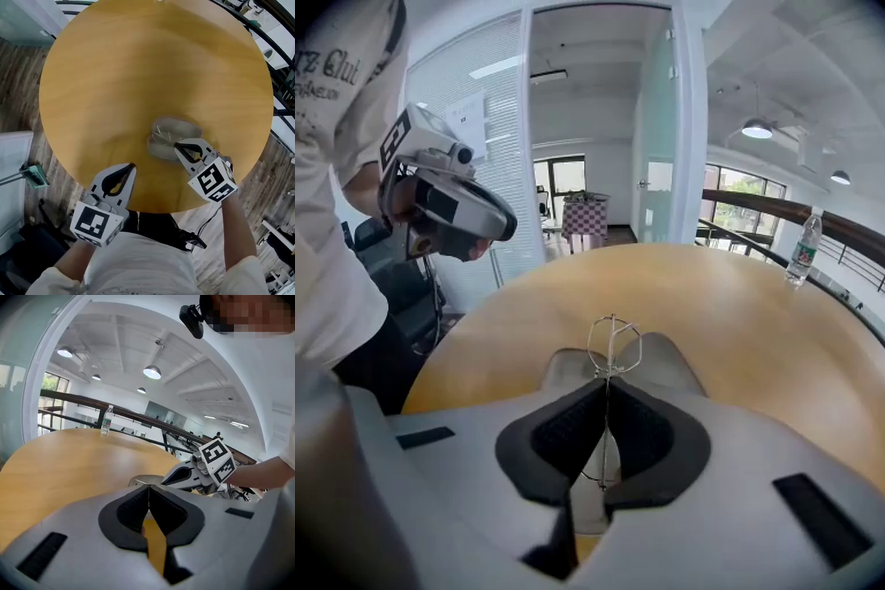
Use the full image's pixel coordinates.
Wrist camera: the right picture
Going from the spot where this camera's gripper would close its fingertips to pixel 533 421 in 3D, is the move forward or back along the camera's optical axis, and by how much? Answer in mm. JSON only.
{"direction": "back", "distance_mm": 50}

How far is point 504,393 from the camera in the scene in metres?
0.187

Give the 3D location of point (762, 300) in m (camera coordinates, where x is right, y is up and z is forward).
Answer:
(0.362, -0.013, 0.264)

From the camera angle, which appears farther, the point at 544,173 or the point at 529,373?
the point at 544,173

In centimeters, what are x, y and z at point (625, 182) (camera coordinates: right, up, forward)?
(69.5, 238.2, 324.7)

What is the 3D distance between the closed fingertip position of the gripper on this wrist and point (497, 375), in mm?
173

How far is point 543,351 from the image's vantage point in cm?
23.8

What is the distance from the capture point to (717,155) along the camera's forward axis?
2.491m

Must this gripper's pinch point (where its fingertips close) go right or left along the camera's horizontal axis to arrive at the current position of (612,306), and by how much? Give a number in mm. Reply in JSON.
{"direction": "right", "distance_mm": 34}

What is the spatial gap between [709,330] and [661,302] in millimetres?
100

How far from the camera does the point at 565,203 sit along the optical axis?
2.432 meters

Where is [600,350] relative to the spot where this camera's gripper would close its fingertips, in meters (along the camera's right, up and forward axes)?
(0.006, -0.024, 0.120)

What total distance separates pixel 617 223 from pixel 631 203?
0.549 metres

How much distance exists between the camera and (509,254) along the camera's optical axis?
1.212 m

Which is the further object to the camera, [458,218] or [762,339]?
[762,339]

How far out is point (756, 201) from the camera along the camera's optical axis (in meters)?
0.509

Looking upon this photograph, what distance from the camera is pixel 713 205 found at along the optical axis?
3359 mm

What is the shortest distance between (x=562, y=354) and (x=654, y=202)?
1458 mm

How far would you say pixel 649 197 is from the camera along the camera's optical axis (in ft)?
4.653

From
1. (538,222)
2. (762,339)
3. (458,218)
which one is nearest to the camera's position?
(458,218)

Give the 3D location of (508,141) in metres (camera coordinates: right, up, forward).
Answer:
(-0.512, 0.906, 0.801)

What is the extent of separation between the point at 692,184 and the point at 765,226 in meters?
4.916

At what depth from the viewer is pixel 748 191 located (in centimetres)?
290.0

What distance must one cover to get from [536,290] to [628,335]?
23.0cm

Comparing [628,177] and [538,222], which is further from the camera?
[628,177]

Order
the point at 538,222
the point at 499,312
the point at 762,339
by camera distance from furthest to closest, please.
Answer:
the point at 538,222 > the point at 499,312 > the point at 762,339

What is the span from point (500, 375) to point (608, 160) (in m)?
4.044
